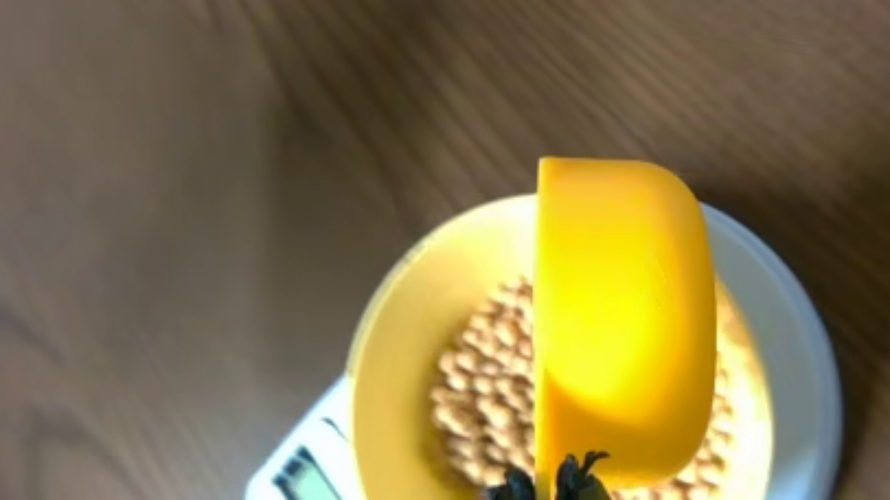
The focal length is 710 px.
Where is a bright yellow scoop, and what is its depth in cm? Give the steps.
Pixel: (623, 279)
Endpoints: (624, 161), (624, 485)
Size in pixels = 485 - 161 = 324 px
True size ≈ 5.6 cm
Depth = focal length * true size / size in pixels = 710 * 5.6 / 324 = 12.3 cm
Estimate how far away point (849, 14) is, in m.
0.256
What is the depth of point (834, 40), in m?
0.256
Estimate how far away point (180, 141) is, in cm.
35.8
